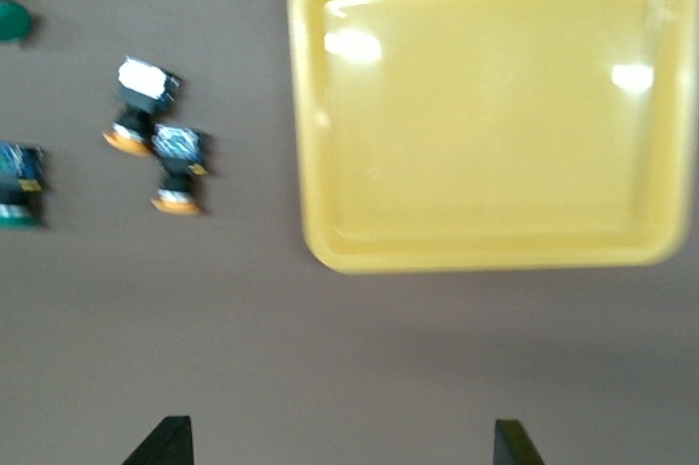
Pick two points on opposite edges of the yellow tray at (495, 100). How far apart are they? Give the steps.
Actual span ≈ 33.6 cm
Opposite edges: (298, 122), (696, 98)
Apparent span = sqrt((696 - 298)^2 + (122 - 98)^2) = 399 px
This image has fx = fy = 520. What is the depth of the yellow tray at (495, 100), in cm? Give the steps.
Distance = focal length * actual span / apparent span = 520 * 33.6 / 399 = 43.8 cm
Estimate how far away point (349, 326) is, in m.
0.509
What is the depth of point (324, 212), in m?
0.467
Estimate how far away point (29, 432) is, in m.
0.557
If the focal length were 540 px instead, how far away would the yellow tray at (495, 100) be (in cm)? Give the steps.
Distance = focal length * actual span / apparent span = 540 * 33.6 / 399 = 45.5 cm
